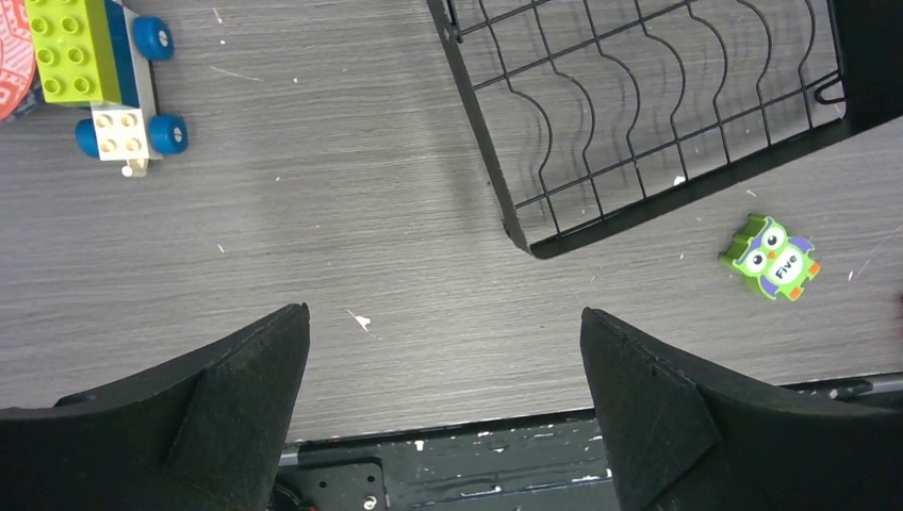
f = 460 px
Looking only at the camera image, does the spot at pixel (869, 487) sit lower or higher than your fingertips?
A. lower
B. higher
A. lower
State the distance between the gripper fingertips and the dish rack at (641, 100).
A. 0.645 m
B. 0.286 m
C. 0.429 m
B. 0.286 m
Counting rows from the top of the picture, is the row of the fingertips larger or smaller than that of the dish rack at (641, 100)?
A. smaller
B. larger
B. larger
